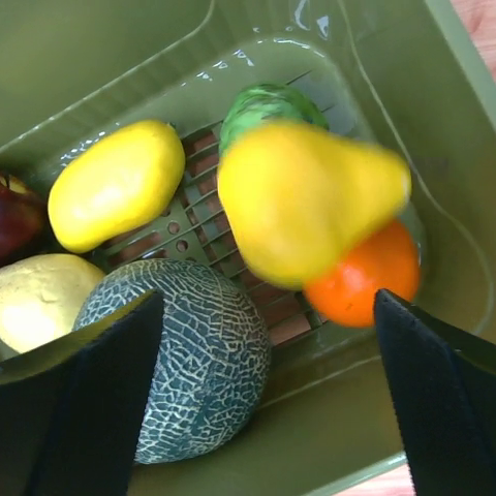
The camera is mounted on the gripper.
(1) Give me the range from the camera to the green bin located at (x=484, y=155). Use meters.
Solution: 0.166 m
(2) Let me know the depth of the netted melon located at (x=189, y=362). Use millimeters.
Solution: 197 mm
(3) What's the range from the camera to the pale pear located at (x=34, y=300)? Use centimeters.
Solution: 25.8 cm
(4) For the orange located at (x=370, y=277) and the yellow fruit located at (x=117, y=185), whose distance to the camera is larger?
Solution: The yellow fruit
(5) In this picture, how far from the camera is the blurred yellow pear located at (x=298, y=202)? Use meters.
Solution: 0.179 m
